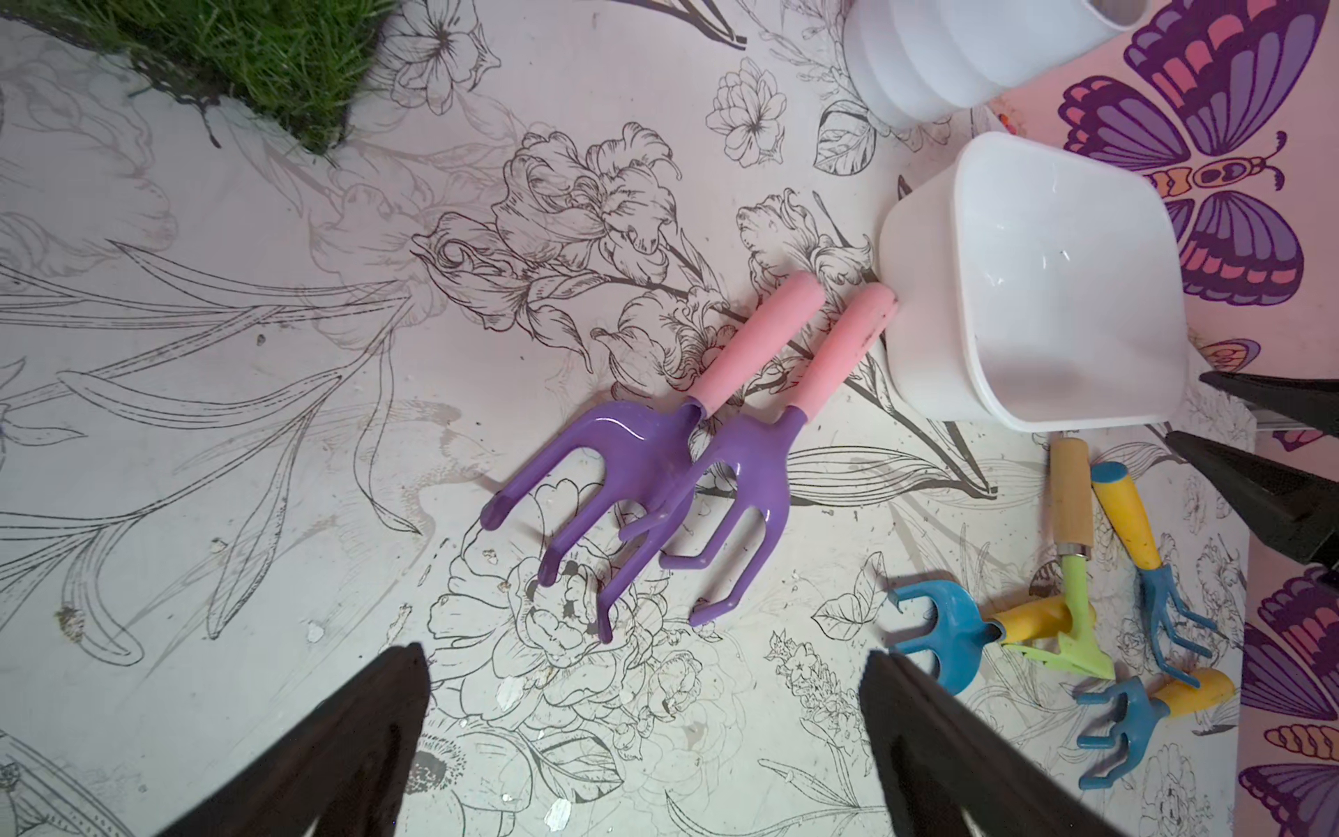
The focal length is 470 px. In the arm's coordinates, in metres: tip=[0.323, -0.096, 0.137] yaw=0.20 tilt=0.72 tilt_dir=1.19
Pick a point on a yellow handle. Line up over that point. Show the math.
Yellow handle: pixel (1030, 621)
Going straight down, the gripper lands at: (524, 564)
Offset right in the picture ≈ 0.343 m
Offset up in the picture ≈ -0.061 m
Picture right, in the arm's axes = (cos(yaw), sin(yaw)) = (cos(0.20), sin(0.20)) = (0.980, 0.199)
Picture up, in the arm's axes = (-sin(yaw), cos(yaw)) = (-0.199, 0.980)
Move = offset right × picture right + offset up × picture up = 0.343 × (0.980, 0.199) + (-0.061) × (-0.199, 0.980) = (0.348, 0.008) m
Goal = tip + move = (0.323, -0.096) + (0.348, 0.008) = (0.671, -0.088) m
Length of the move = √(0.348² + 0.008²) = 0.348 m
Lined up to begin with (within 0.02 m)? 0.348 ≥ 0.02, so no
